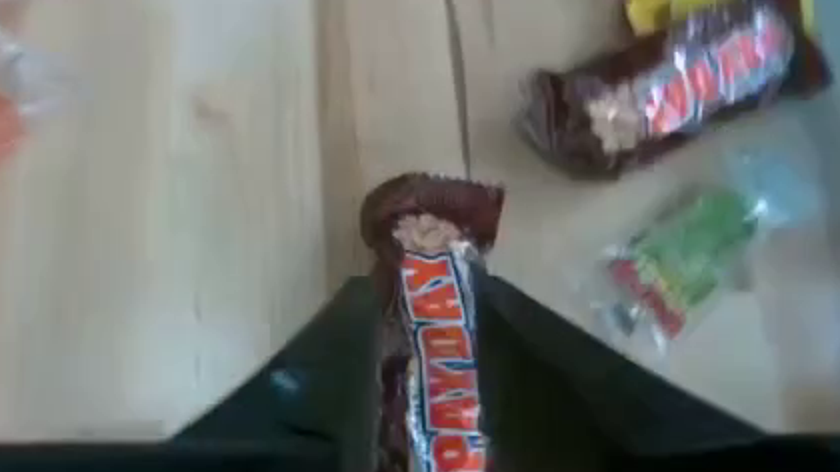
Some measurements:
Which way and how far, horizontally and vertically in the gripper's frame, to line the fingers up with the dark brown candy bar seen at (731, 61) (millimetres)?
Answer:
95 right, 27 up
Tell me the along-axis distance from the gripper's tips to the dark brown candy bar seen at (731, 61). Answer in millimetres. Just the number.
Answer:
101
